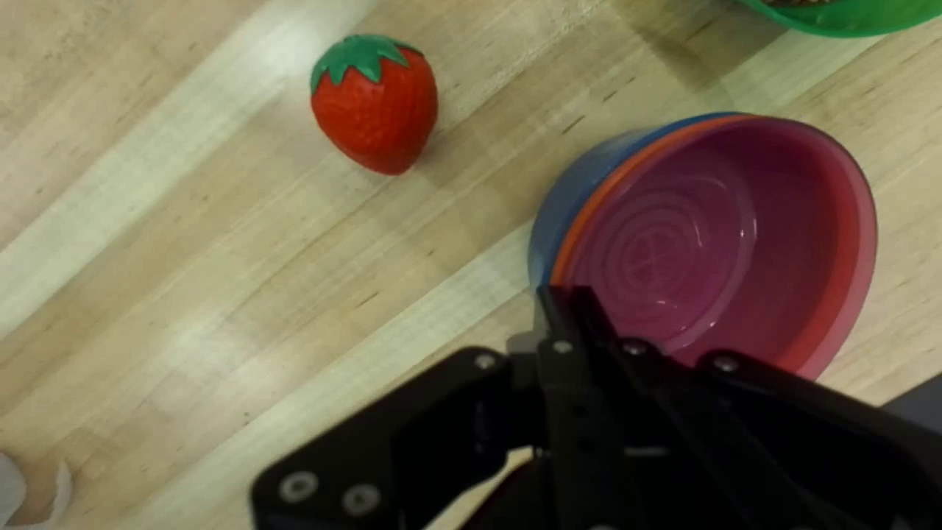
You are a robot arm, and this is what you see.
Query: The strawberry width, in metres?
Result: 0.044
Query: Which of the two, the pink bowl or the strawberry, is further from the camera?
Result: pink bowl
